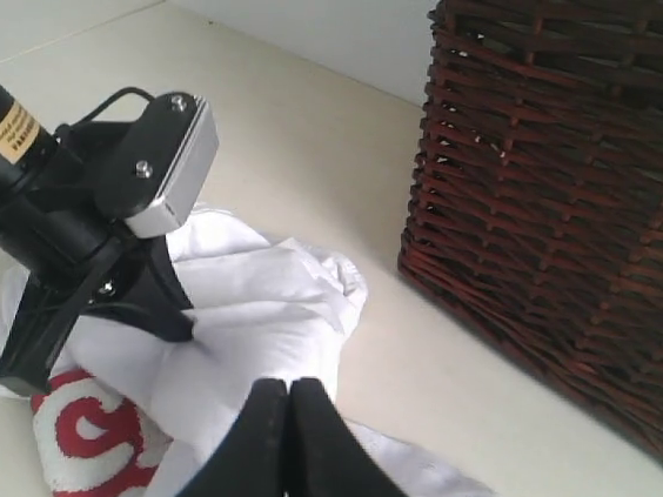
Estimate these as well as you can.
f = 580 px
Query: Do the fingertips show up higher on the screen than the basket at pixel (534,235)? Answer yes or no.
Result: No.
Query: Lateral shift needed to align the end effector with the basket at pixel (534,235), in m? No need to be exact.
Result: Lining my fingers up with the basket at pixel (534,235) takes a sideways move of 0.14 m right.
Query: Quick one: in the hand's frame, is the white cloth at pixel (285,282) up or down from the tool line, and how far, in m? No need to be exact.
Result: The up/down move of the end effector in its own frame that lines it up with the white cloth at pixel (285,282) is 0.10 m down.
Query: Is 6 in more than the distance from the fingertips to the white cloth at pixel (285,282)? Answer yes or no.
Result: No.
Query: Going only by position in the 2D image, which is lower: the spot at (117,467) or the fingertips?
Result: In the 2D image, the spot at (117,467) appears lower than the fingertips.
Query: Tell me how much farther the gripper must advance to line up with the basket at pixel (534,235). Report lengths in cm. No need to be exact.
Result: Along the tool axis, the basket at pixel (534,235) sits beyond the tool tip by 21 cm.
